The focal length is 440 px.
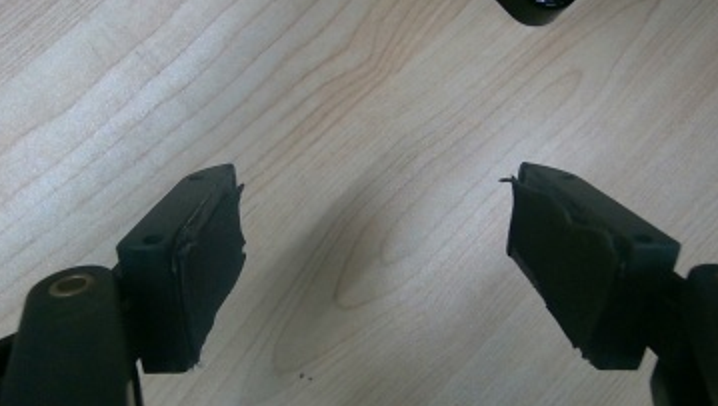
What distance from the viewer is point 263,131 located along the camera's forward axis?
151 mm

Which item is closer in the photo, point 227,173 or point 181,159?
point 227,173

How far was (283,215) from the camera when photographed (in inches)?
5.91

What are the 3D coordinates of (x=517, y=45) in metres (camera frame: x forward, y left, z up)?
(0.165, -0.060, 0.060)

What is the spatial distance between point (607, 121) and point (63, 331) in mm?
182

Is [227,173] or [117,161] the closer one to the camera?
[227,173]

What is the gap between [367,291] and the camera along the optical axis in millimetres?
153

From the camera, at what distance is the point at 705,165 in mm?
174

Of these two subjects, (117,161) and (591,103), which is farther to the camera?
(591,103)

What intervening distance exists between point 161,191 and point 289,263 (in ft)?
0.16

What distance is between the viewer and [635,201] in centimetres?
16.9

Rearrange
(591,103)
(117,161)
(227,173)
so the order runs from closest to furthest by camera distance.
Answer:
1. (227,173)
2. (117,161)
3. (591,103)

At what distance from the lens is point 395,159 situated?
0.514 ft

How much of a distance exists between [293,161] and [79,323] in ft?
0.32

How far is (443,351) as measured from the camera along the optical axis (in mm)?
156

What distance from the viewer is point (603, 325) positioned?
0.249 feet

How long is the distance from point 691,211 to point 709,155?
2.4 cm

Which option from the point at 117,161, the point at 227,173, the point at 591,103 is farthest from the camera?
the point at 591,103

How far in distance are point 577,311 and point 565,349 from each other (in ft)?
0.31

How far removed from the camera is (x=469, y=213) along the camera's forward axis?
15.9 centimetres

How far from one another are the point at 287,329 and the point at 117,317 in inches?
3.55

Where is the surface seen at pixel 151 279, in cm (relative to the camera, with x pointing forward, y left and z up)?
(7.0, 3.4, -1.3)

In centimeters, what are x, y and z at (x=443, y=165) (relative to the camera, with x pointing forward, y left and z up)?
(15.9, -3.0, 1.4)
